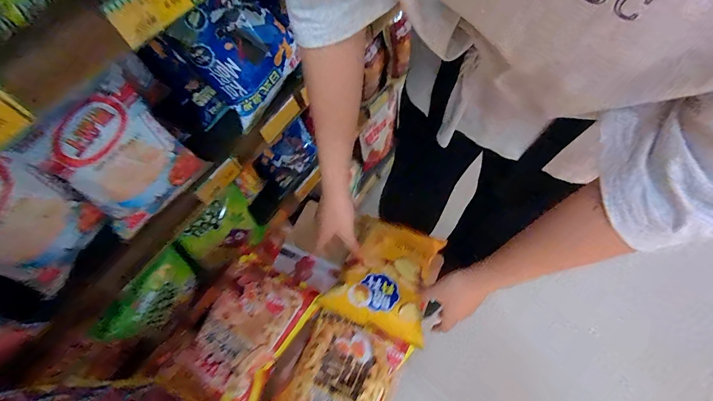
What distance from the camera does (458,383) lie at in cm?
185.4

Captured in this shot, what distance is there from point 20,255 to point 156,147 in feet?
0.660

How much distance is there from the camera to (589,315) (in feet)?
5.691

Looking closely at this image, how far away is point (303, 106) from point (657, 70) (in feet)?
1.751

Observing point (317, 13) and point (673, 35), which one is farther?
point (317, 13)

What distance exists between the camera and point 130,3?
0.308 meters

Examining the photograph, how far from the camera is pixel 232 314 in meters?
0.530

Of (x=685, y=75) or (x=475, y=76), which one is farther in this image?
(x=475, y=76)

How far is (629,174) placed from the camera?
250 mm

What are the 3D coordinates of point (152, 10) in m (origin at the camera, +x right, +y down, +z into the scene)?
(-0.199, -0.185, 0.323)

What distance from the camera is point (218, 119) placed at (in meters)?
0.577

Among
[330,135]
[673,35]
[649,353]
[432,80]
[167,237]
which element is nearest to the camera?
[673,35]

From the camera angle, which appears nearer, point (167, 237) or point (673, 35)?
point (673, 35)

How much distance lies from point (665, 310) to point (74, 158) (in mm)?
2137

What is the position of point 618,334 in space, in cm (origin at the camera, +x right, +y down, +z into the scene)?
(121.9, 62.2, 161.9)

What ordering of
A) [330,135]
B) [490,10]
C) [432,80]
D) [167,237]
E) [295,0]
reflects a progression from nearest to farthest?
[490,10], [295,0], [330,135], [432,80], [167,237]

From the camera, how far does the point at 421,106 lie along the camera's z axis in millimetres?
511

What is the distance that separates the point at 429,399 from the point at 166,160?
184.6 cm

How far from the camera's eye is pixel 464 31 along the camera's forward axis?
338mm

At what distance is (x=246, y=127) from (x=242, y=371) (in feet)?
1.246

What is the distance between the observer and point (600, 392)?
1510mm

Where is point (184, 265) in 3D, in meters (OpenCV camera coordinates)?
(-0.311, 0.116, 0.602)

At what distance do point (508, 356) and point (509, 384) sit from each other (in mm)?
135
